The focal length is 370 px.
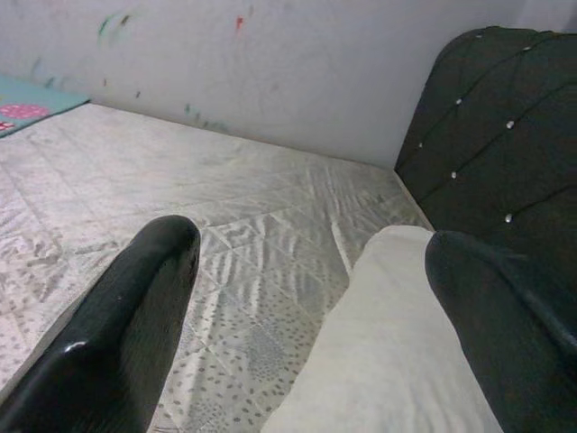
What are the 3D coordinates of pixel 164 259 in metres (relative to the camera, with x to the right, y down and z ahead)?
(-0.026, 0.009, 0.076)

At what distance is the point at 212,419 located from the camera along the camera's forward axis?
0.452 metres

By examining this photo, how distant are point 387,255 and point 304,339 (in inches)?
8.25

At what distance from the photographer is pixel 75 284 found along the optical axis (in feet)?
1.921

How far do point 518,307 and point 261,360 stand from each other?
1.726ft

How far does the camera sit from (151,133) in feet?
3.955

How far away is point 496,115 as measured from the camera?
88.8 cm

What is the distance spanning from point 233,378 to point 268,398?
5.5 cm

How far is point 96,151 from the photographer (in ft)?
3.310

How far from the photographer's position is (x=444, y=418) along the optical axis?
0.361 m

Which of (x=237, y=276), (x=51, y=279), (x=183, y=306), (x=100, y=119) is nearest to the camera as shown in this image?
(x=183, y=306)

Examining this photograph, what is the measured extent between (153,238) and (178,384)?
18.42 inches

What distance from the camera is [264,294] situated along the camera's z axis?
67.3cm

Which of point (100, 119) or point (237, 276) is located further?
point (100, 119)

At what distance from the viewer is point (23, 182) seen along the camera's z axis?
0.800 metres

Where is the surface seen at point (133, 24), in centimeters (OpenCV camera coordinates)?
(-53.1, -64.0, 123.0)

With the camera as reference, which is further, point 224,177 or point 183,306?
point 224,177

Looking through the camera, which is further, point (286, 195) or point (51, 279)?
point (286, 195)

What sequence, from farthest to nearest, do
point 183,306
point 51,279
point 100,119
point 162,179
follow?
point 100,119 > point 162,179 > point 51,279 > point 183,306

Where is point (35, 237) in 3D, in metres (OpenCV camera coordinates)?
(-0.461, 0.041, 0.658)

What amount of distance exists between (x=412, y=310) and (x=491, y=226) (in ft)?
1.519

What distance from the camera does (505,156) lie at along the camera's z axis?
0.832 metres

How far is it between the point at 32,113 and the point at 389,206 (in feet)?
3.685
